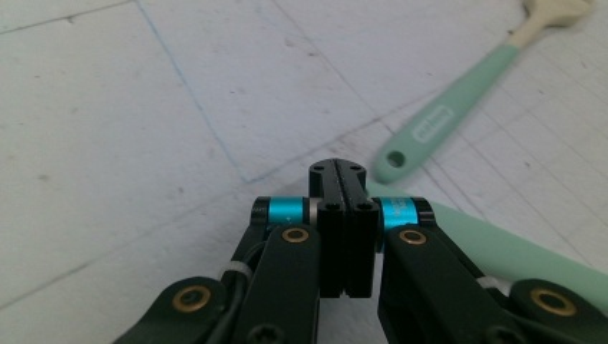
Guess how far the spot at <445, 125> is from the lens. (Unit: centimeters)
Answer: Depth: 13.0 centimeters.
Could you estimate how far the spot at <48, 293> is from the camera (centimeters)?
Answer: 9.5 centimeters from the camera.
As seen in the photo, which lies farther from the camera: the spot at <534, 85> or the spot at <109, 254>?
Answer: It would be the spot at <534, 85>.
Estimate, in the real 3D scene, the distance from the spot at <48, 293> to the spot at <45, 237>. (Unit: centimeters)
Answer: approx 1.9 centimeters
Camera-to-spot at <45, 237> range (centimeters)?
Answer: Approximately 10.3 centimeters.
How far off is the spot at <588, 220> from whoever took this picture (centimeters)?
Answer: 11.9 centimeters from the camera.
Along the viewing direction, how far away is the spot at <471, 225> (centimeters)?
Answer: 11.3 centimeters, roughly.
